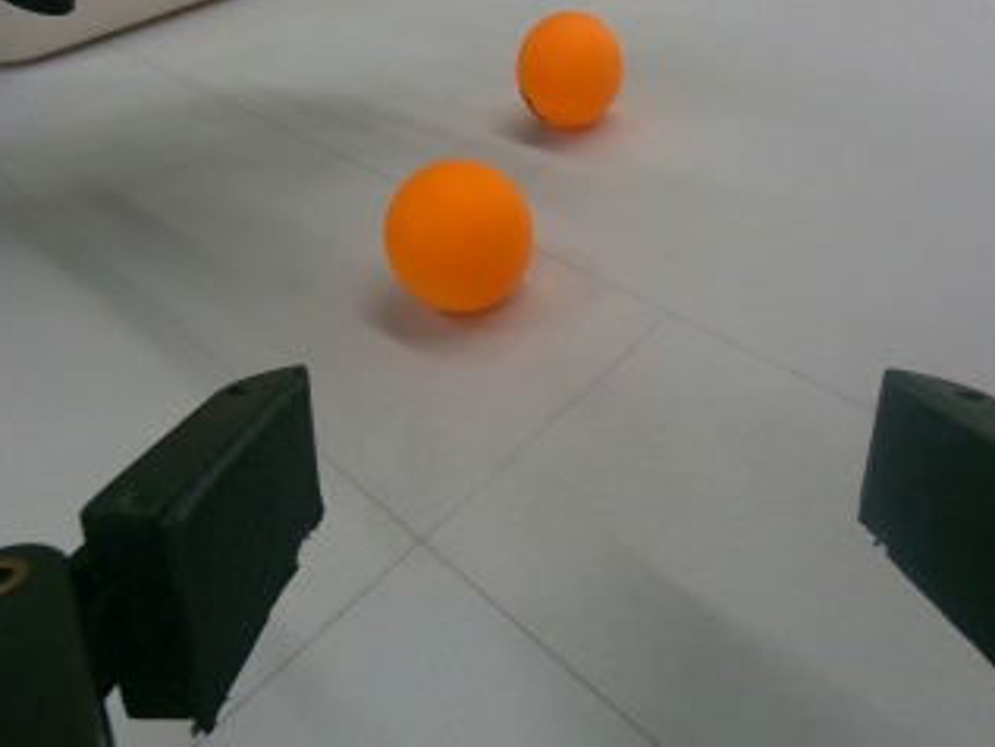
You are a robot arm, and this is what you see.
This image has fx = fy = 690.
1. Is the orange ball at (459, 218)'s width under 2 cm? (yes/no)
No
